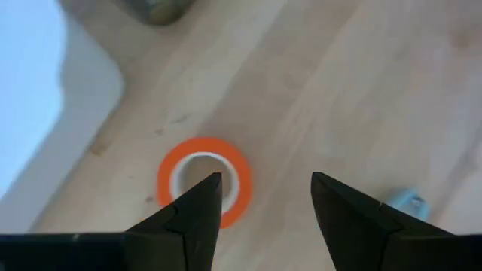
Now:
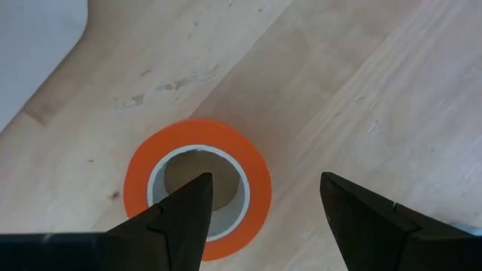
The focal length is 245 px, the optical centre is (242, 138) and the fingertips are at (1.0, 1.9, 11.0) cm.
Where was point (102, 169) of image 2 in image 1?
[139, 182]
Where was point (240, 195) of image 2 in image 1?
[233, 185]
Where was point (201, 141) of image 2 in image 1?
[203, 150]
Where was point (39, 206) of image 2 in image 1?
[99, 212]
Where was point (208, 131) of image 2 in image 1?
[206, 142]
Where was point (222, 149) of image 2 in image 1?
[218, 153]
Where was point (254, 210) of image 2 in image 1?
[243, 193]
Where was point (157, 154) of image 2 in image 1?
[175, 163]
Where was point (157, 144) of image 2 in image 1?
[174, 156]
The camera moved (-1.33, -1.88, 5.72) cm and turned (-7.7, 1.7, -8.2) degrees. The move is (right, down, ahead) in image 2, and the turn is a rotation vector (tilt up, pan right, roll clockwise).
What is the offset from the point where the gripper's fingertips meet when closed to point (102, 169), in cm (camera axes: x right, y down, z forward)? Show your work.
In image 1: (139, 182)
Lens distortion: small
Without the rotation = (139, 182) rotated by (7.7, -1.7, 8.2) degrees = (129, 133)
Disparity in y = 133 - 169 = -36 px
Pixels from centre = 133 - 138 = -5 px
Depth = (focal length × move down - pixels from centre × move ahead) / disparity = (245 × (-1.88) - (-5) × 5.72) / (-36) = (-460.6 - (-28.6)) / (-36) = -432 / (-36) = 12.0 cm
Right of the camera = (x - centre x) × depth / focal length = (102 - 242) × 12.0 / 245 = -6.9 cm
Down from the camera = (y - centre y) × depth / focal length = (169 - 138) × 12.0 / 245 = 1.5 cm
From the fingertips = (right, down, depth) - fingertips = (-6.9, 1.5, 12.0) - (1.0, 1.9, 11.0) = (-7.9, -0.4, 1.0) cm
Is that point where the fingertips would close? no
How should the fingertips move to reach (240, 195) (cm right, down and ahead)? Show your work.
In image 1: (233, 185)
Lens distortion: small
Without the rotation = (233, 185) rotated by (7.7, -1.7, 8.2) degrees = (222, 149)
Disparity in y = 149 - 195 = -46 px
Pixels from centre = 149 - 138 = 11 px
Depth = (focal length × move down - pixels from centre × move ahead) / disparity = (245 × (-1.88) - 11 × 5.72) / (-46) = (-460.6 - 62.92) / (-46) = -523.52 / (-46) = 11.4 cm
Right of the camera = (x - centre x) × depth / focal length = (240 - 242) × 11.4 / 245 = -0.1 cm
Down from the camera = (y - centre y) × depth / focal length = (195 - 138) × 11.4 / 245 = 2.7 cm
From the fingertips = (right, down, depth) - fingertips = (-0.1, 2.7, 11.4) - (1.0, 1.9, 11.0) = (-1.1, 0.8, 0.4) cm
Is that point where the fingertips would close? yes
